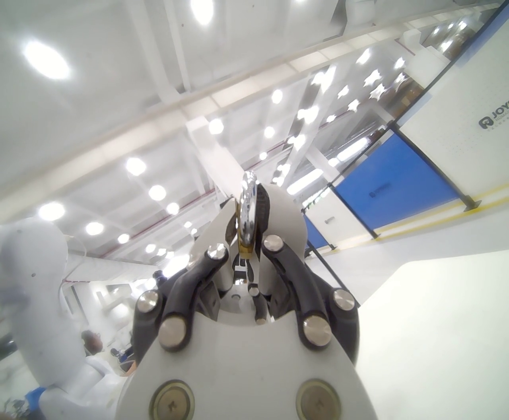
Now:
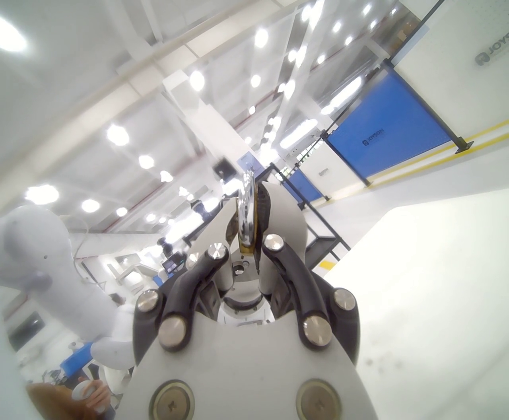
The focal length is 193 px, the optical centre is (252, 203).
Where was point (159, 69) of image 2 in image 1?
[184, 113]
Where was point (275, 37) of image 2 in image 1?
[289, 97]
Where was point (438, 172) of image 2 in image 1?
[448, 229]
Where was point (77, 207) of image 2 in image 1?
[81, 228]
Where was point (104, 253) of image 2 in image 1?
[96, 279]
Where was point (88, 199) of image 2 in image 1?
[93, 222]
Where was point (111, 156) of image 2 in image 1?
[125, 183]
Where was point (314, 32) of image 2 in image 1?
[324, 94]
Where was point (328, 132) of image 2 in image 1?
[334, 183]
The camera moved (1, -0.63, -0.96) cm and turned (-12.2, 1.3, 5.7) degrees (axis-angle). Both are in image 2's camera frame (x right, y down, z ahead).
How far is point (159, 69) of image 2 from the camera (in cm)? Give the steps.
Match in image 1: (184, 113)
Lens distortion: too large to triangulate
Depth ≈ 332.7 cm
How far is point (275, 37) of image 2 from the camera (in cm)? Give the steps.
Match in image 1: (289, 97)
Lens distortion: too large to triangulate
Depth ≈ 432.4 cm
